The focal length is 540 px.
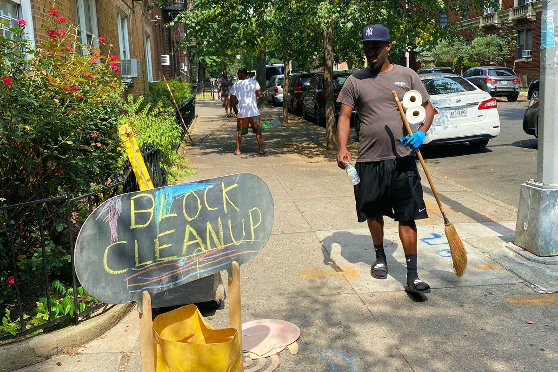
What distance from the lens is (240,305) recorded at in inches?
117

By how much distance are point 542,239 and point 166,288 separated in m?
3.65

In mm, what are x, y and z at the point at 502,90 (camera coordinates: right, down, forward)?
(10837, -4612, 26141)

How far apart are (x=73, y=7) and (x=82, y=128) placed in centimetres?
581

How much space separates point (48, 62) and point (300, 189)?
4.89 meters

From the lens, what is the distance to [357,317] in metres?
4.00

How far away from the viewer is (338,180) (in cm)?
877

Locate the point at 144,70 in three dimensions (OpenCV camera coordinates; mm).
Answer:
(-4049, -3473, 16266)

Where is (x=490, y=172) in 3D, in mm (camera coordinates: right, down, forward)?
(3684, -239, 9375)

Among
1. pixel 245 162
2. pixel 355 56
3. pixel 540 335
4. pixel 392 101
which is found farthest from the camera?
pixel 355 56

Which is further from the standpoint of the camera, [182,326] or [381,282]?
[381,282]

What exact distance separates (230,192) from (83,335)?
161 centimetres

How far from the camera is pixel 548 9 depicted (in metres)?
4.85

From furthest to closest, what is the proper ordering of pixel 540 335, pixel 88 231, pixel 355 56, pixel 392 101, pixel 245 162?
pixel 355 56 > pixel 245 162 > pixel 392 101 > pixel 540 335 > pixel 88 231

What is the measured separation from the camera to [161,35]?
24609mm

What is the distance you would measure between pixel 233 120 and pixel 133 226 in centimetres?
1850

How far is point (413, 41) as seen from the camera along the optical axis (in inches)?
425

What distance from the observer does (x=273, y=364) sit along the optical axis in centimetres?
338

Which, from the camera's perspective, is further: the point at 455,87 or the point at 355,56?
the point at 355,56

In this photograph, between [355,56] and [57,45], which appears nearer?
[57,45]

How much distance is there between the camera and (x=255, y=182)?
3127 mm

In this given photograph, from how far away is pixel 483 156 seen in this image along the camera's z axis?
1086 cm

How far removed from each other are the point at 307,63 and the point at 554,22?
13455 mm
